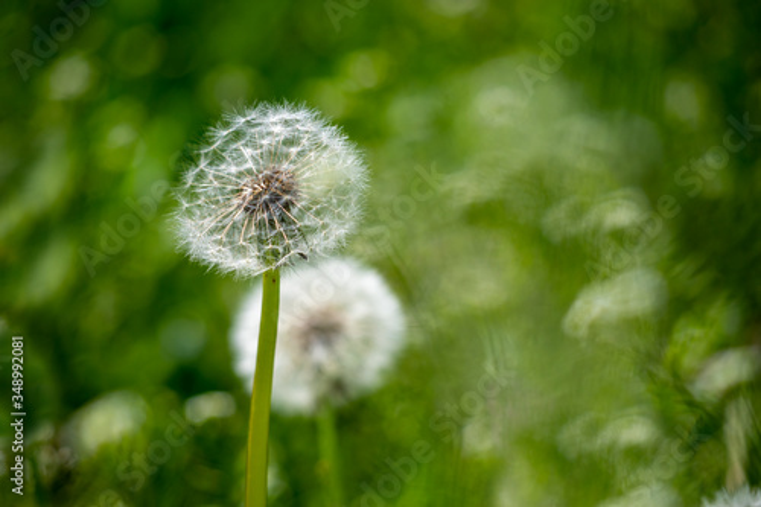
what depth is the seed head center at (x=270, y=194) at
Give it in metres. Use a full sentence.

From the viewpoint of this photo, the seed head center at (x=270, y=194) is 0.264 metres away.

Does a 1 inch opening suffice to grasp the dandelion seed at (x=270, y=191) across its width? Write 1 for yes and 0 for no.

0

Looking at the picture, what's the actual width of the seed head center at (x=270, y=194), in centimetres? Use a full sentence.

The physical width of the seed head center at (x=270, y=194) comes out to 1.3 centimetres.

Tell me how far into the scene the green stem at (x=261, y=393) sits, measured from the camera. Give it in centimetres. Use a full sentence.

The distance between the lens and the green stem at (x=261, y=393) is 23.1 centimetres.

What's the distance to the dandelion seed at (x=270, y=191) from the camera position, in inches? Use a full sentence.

The camera sees the dandelion seed at (x=270, y=191) at a depth of 10.4 inches.

